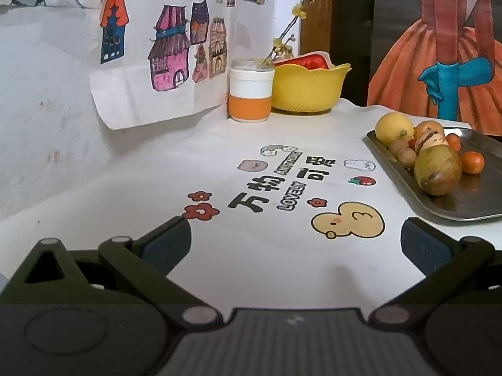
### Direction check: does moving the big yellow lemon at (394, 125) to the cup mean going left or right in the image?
Left

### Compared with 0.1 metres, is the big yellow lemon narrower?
Yes

